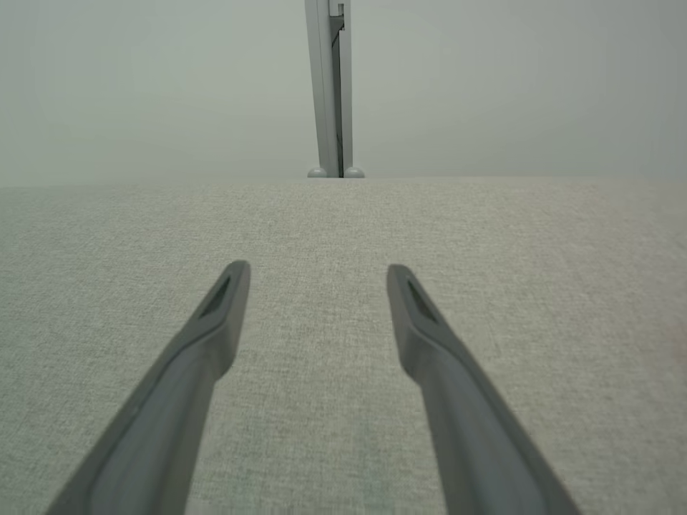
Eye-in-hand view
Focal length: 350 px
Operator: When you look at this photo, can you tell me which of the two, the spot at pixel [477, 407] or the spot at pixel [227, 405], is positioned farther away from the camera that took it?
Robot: It's the spot at pixel [227, 405].
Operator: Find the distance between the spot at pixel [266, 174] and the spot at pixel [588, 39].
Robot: I get 55.3 centimetres.
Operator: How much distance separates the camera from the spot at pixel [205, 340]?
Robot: It's 7.7 centimetres away.
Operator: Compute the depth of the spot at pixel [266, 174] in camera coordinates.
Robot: I'd say 68.4 centimetres.
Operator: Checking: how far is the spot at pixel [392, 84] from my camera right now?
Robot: It's roughly 57.1 centimetres from the lens.
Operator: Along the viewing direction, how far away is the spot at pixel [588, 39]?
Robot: Somewhere near 50.1 centimetres.
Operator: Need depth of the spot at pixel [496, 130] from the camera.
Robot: Somewhere near 59.4 centimetres.
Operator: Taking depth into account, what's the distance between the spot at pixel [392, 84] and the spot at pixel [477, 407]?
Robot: It comes to 59.3 centimetres.
